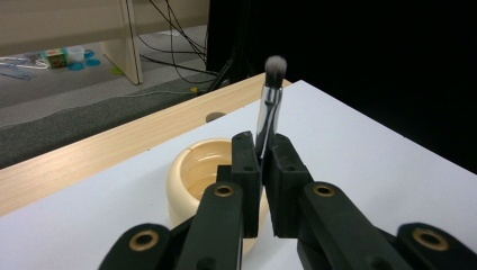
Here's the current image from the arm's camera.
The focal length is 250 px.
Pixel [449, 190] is 0 millimeters above the work surface.
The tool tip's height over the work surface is 192 millimeters.
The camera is 271 millimeters above the work surface.
